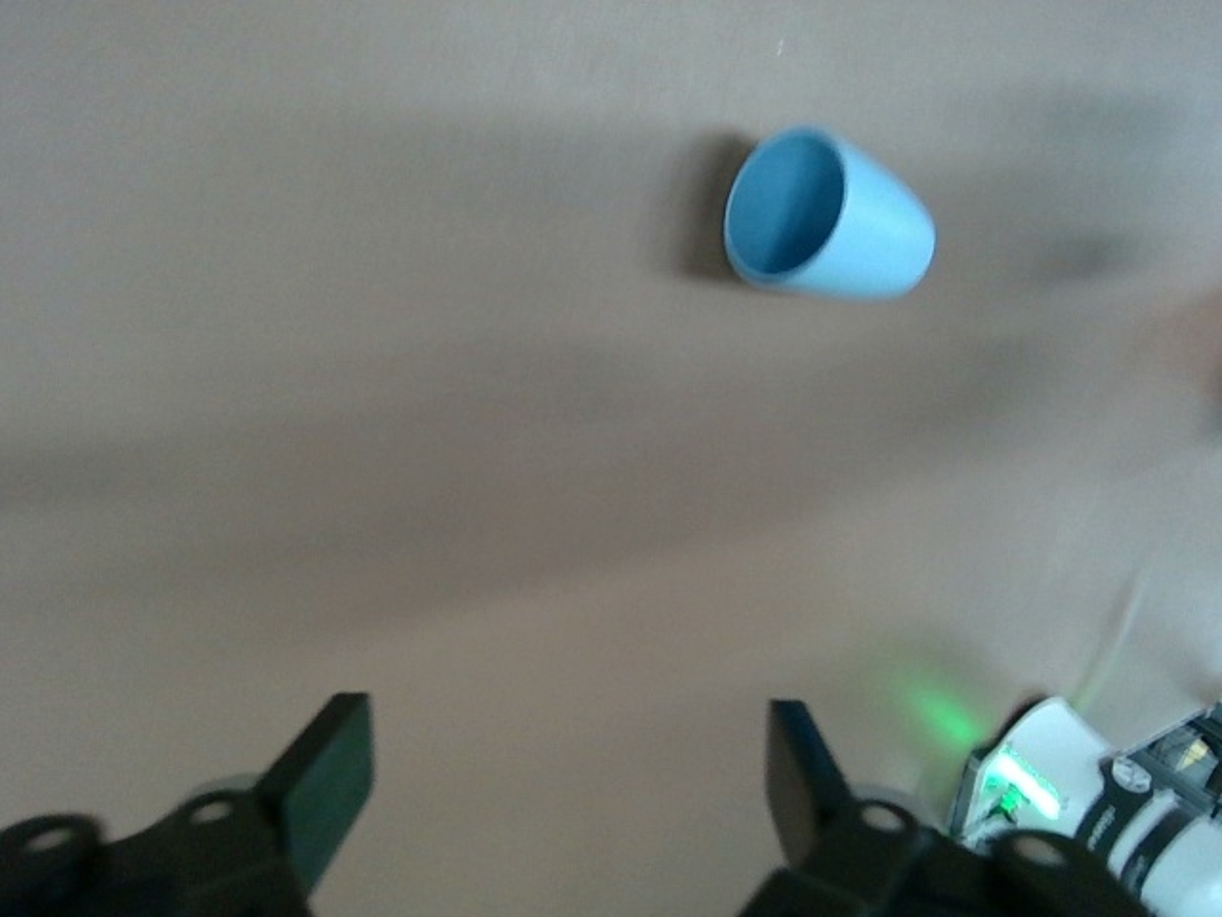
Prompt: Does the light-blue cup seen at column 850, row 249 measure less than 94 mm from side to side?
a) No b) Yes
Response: b)

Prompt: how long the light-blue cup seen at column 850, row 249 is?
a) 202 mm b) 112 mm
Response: b)

